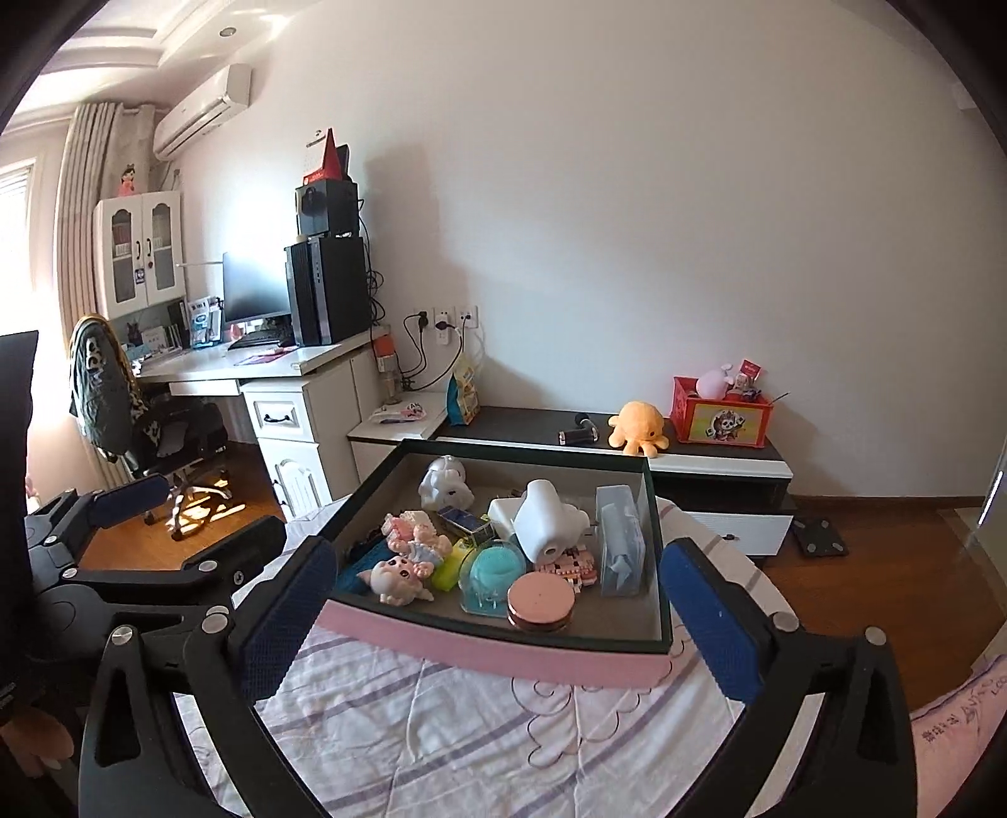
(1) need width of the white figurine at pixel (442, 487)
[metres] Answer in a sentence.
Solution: The real-world width of the white figurine at pixel (442, 487) is close to 0.046 m.
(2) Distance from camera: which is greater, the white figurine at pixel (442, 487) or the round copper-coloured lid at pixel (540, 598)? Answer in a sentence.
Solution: Of the white figurine at pixel (442, 487) and the round copper-coloured lid at pixel (540, 598), the more distant from the viewpoint is the white figurine.
